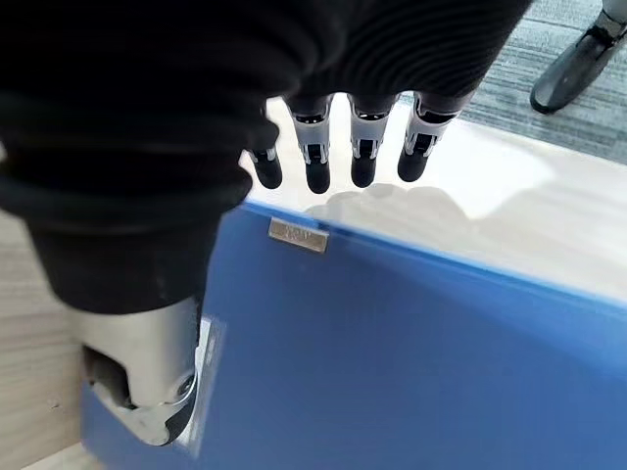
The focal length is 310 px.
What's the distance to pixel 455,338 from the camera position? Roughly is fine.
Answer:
Pixel 455,338 sits about 14 cm away.
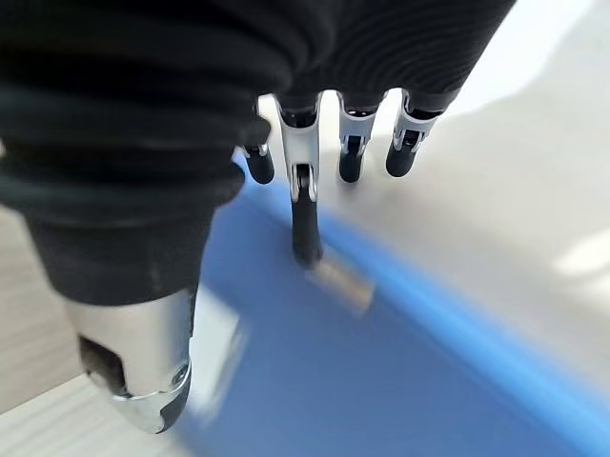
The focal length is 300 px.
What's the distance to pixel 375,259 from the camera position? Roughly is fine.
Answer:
Pixel 375,259 sits about 17 cm away.
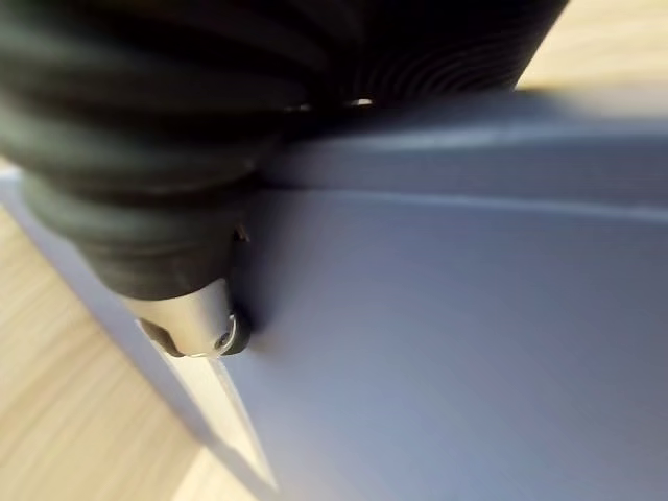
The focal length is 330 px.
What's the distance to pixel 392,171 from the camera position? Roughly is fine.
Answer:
Pixel 392,171 sits about 6 cm away.
